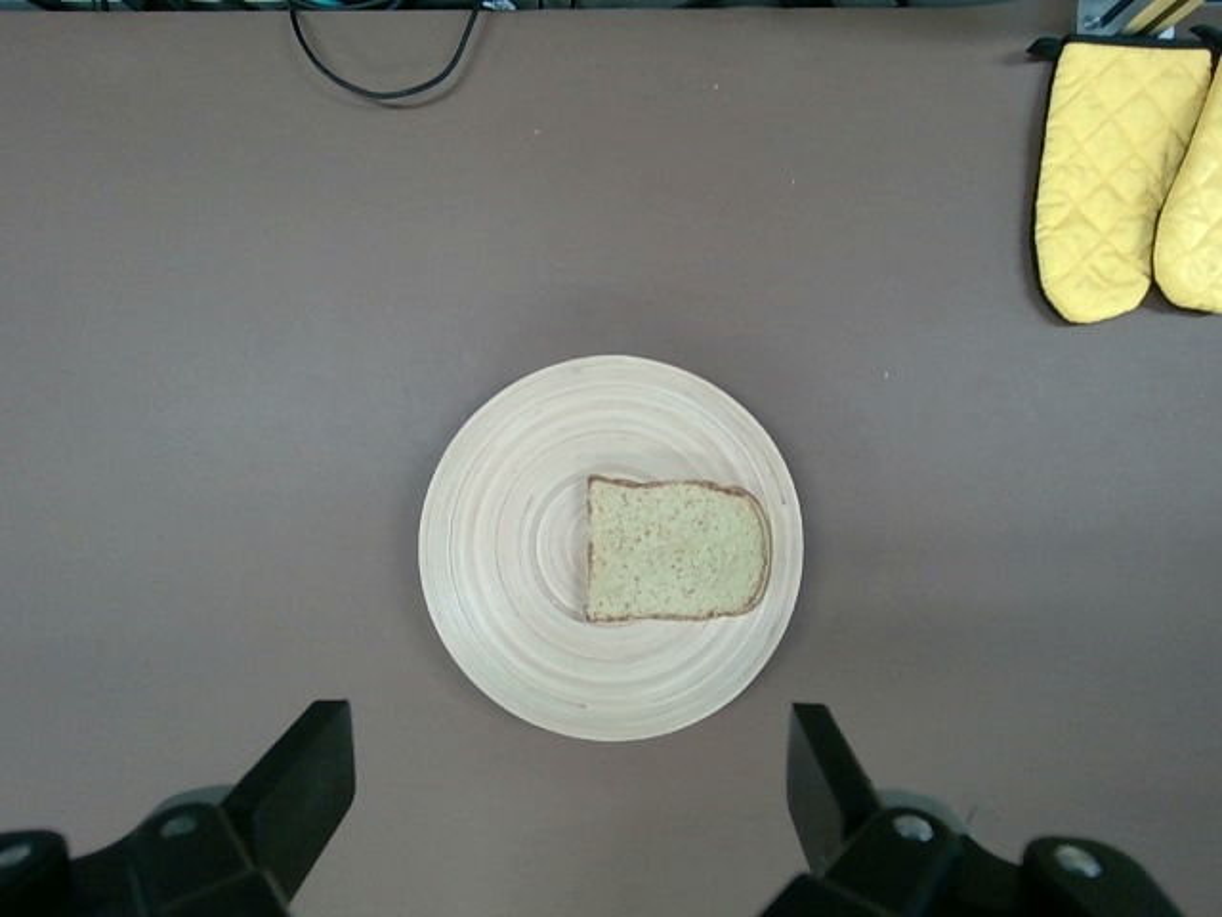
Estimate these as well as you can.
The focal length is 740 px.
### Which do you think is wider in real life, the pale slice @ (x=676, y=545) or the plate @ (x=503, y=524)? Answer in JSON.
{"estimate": "plate"}

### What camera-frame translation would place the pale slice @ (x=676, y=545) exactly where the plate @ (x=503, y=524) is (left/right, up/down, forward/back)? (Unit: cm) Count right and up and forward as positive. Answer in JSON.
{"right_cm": -13.9, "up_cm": 1.5, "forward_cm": 1.6}

